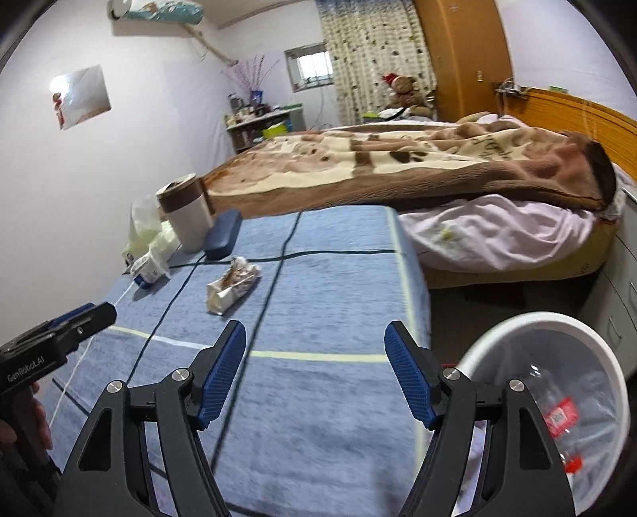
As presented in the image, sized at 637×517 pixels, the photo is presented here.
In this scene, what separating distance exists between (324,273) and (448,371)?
230 millimetres

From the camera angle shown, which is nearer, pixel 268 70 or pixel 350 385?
pixel 350 385

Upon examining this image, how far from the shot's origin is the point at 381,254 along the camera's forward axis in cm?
30.4

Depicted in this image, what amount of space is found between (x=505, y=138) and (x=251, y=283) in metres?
0.952

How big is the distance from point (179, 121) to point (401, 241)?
203.5cm

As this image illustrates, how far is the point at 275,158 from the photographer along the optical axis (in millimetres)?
1067

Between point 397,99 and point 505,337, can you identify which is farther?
point 397,99

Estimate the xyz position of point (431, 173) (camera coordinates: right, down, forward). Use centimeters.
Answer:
(27.0, -20.4, 48.4)

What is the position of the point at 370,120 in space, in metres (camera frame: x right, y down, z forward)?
(0.558, -1.375, 2.015)

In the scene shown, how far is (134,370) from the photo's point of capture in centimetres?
22.7

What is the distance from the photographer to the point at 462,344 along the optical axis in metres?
0.632

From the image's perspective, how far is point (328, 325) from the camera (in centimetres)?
23.6

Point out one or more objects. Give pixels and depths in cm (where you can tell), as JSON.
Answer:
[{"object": "brown blanket", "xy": [418, 159], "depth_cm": 71.6}, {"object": "white trash bin", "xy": [565, 326]}, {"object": "crumpled snack wrapper", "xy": [232, 285], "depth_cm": 28.5}, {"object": "blue cloth-covered table", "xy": [319, 398], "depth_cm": 17.8}]

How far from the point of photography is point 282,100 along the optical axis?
2.250 meters

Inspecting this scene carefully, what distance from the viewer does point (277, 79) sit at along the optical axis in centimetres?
209.0

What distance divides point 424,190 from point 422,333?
1.205 ft

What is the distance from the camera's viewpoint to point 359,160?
0.804m

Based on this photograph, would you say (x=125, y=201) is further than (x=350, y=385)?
Yes
